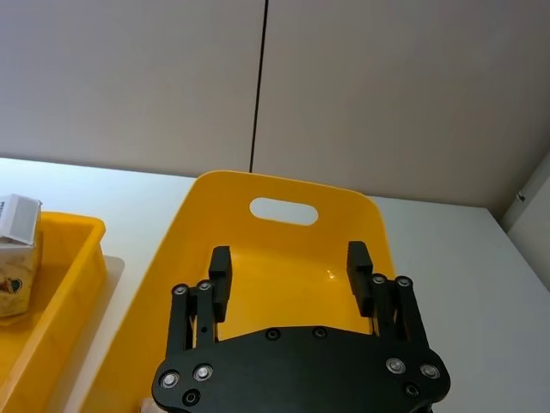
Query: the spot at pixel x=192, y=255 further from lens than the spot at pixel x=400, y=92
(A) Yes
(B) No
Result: B
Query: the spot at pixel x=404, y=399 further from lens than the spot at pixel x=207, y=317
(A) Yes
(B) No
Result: B
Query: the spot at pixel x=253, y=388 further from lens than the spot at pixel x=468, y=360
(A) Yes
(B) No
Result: B
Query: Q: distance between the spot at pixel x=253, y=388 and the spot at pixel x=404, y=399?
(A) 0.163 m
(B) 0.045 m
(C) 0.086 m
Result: B
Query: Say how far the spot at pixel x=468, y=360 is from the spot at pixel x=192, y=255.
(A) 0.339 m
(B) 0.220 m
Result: A
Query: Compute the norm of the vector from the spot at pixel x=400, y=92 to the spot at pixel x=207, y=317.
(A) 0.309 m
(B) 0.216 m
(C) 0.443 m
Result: C
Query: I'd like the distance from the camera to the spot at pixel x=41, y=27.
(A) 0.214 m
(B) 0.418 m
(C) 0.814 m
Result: B
